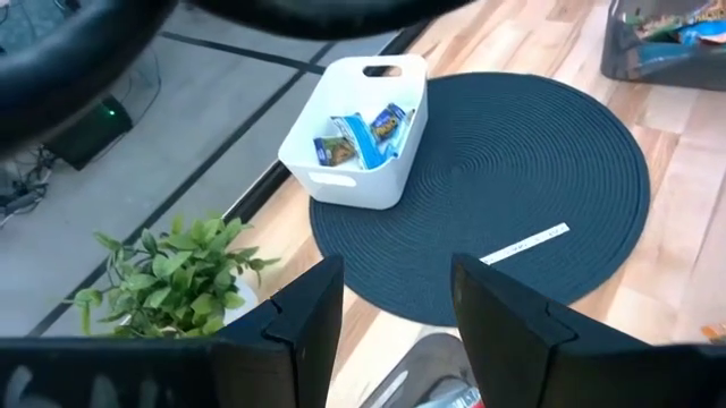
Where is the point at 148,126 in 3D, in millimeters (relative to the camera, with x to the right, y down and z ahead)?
(-1439, -540, 2415)

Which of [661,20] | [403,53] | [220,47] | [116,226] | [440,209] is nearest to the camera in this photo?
[440,209]

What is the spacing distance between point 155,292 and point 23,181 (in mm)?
2928

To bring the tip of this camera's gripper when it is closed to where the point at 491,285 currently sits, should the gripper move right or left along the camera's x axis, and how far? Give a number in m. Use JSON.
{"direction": "right", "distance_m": 0.018}

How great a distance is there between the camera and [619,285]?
0.327 m

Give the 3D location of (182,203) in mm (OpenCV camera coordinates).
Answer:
(-946, -23, 1888)

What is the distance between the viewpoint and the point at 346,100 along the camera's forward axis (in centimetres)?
52.8

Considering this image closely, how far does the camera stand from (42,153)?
7.596 feet

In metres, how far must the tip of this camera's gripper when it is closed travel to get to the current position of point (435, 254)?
0.290

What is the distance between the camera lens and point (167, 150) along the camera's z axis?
2.199 m

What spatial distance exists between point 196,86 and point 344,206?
252.8 centimetres

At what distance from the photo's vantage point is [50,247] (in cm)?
196.7

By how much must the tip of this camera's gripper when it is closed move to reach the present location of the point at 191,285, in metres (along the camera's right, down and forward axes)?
(-0.158, 0.047, 0.201)

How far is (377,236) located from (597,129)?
0.945ft

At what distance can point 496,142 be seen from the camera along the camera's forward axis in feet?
1.502

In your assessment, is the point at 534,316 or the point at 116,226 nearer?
the point at 534,316

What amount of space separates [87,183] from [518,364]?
108.80 inches

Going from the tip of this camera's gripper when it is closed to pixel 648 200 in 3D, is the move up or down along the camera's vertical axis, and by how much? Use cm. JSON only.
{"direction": "up", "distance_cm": 2.7}

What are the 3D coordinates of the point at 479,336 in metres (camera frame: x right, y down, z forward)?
(0.026, 0.030, 0.085)

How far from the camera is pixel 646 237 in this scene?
345mm

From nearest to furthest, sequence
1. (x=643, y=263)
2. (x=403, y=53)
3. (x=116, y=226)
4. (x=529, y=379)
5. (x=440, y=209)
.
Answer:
1. (x=529, y=379)
2. (x=643, y=263)
3. (x=440, y=209)
4. (x=403, y=53)
5. (x=116, y=226)

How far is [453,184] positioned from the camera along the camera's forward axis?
438mm

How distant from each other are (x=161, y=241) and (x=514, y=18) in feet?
2.028

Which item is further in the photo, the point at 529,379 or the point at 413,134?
the point at 413,134

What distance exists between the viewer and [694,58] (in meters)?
0.409

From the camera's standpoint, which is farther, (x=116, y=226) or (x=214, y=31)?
(x=214, y=31)

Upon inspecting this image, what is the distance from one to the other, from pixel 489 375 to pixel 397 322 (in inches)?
11.37
